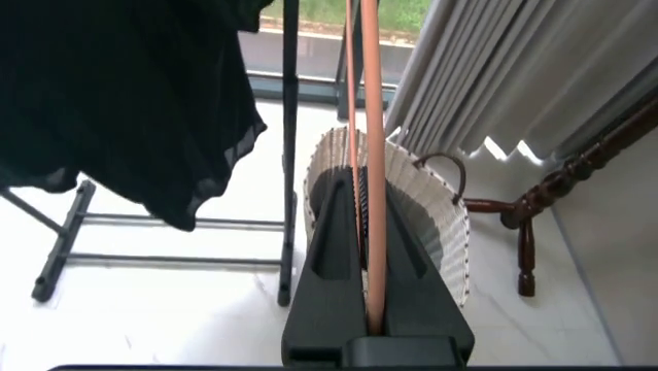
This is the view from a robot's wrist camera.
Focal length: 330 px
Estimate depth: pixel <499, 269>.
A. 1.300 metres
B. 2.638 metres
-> A. 1.300 metres
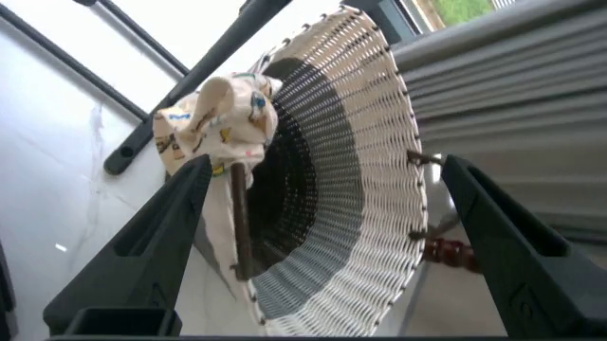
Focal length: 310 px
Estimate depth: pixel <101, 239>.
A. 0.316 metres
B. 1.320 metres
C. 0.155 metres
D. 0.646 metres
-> D. 0.646 metres
